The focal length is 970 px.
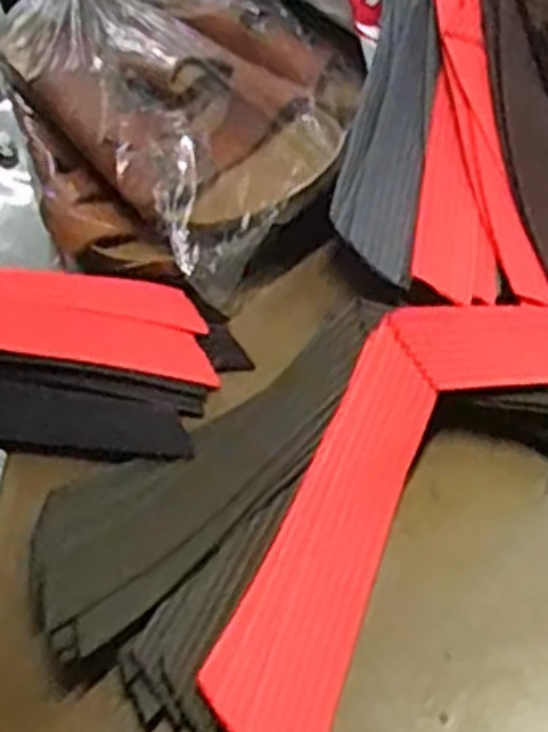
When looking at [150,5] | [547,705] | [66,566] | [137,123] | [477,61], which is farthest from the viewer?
[150,5]

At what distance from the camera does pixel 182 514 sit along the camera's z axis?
0.448 meters

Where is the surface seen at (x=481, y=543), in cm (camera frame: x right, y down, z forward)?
(9.6, 8.1, 43.8)

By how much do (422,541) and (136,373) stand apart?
17.9 centimetres

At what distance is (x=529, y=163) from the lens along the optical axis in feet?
1.701

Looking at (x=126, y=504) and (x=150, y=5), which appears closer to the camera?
(x=126, y=504)

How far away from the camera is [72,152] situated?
603mm

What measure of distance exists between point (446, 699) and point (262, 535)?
109mm

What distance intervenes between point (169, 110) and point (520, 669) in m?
0.369

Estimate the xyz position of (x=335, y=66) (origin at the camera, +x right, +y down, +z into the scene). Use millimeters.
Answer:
(37, -178, 579)

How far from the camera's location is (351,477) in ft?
1.464

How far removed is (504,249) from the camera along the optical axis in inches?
19.42

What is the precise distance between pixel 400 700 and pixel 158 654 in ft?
0.339

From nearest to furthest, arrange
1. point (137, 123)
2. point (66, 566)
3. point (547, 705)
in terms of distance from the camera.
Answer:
point (547, 705) < point (66, 566) < point (137, 123)

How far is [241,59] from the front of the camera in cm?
58.0

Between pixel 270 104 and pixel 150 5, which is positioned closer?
pixel 270 104

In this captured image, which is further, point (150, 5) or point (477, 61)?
point (150, 5)

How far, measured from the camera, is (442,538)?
44.0cm

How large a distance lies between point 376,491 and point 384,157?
19.7 cm

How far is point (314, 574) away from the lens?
0.424 metres

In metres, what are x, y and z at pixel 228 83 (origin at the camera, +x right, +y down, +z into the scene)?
(-0.026, -0.165, 0.576)

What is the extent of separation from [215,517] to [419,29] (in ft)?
0.968

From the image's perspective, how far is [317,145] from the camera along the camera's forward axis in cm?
55.0
